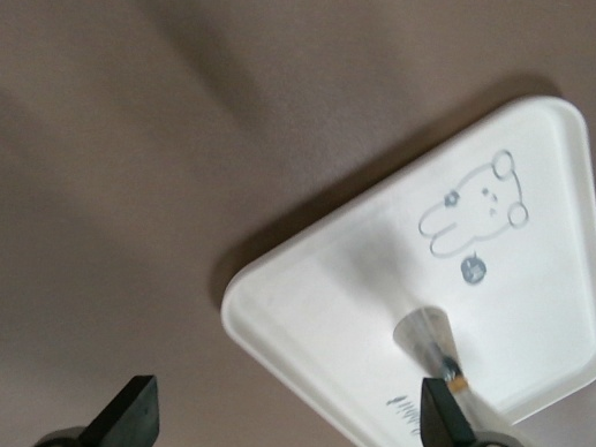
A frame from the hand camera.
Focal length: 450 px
lens-to-pixel x=363, y=248 distance	25.1 centimetres
lens-to-pixel x=491, y=322 distance	31.7 centimetres
lens-to-pixel x=578, y=48 distance	21.3 centimetres
lens-to-pixel x=402, y=88 distance	20.4 centimetres
lens-to-pixel x=321, y=266 distance	25.1 centimetres
lens-to-pixel x=308, y=129 distance	20.6 centimetres
pixel x=126, y=404 z-depth	12.9 centimetres
pixel x=363, y=248 to pixel x=308, y=129 straight line	7.9 centimetres
